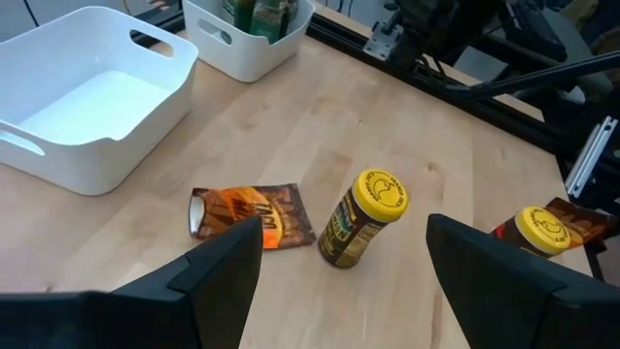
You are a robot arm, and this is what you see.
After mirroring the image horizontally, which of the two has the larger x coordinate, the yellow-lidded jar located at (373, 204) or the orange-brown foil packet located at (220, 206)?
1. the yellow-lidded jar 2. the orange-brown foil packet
2
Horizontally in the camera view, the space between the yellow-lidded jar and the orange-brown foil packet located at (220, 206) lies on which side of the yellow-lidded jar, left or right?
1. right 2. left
2
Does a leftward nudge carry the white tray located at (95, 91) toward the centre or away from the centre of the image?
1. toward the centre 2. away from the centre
2
